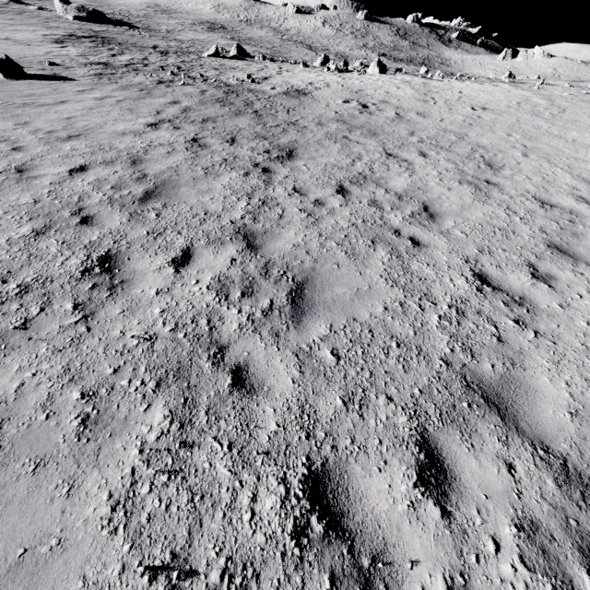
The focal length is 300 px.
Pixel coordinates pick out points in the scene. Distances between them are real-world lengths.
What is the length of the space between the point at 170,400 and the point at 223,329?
100cm

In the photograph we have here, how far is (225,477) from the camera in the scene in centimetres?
251

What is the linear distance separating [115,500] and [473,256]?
5.89 meters

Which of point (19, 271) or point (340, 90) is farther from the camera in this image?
point (340, 90)

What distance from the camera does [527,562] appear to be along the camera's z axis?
226 centimetres

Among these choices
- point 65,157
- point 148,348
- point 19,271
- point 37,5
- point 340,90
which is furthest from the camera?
point 37,5

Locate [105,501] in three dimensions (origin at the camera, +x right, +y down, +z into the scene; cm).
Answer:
(-149, 163, 233)

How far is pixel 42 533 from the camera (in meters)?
2.16

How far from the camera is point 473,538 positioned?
7.68 ft

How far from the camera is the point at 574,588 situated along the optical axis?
218 cm

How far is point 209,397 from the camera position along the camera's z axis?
9.84ft

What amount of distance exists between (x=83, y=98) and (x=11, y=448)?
13.5 meters

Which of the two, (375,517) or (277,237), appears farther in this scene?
(277,237)

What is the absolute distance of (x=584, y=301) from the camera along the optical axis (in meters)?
4.49

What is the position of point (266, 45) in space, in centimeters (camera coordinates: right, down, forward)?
(-504, -4470, 5288)

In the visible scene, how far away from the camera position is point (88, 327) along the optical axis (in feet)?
11.4

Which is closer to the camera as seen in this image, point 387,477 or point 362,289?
point 387,477

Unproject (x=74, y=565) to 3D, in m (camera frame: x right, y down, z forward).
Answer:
(-1.54, 1.88, 2.05)

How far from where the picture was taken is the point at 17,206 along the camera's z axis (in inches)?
202

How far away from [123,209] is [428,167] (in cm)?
779

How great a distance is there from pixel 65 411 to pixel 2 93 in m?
14.4

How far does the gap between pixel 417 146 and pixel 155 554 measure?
1137cm

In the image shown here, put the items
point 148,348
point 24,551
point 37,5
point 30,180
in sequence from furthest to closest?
1. point 37,5
2. point 30,180
3. point 148,348
4. point 24,551
